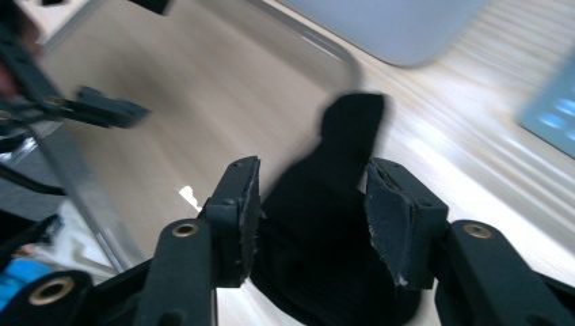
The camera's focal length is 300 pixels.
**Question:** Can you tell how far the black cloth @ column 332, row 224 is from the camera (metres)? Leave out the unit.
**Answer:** 0.186

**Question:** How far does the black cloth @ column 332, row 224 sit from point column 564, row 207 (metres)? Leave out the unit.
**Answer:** 0.130

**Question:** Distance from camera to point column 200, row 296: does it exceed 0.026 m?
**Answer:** yep

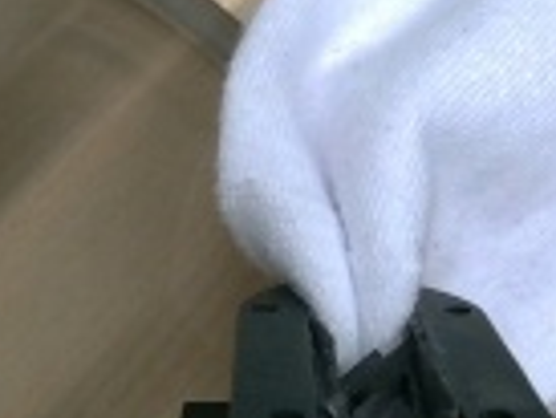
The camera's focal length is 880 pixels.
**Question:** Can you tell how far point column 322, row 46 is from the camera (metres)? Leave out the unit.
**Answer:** 0.105

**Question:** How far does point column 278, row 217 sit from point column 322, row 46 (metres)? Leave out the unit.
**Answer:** 0.024

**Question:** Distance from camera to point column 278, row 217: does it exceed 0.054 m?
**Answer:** yep

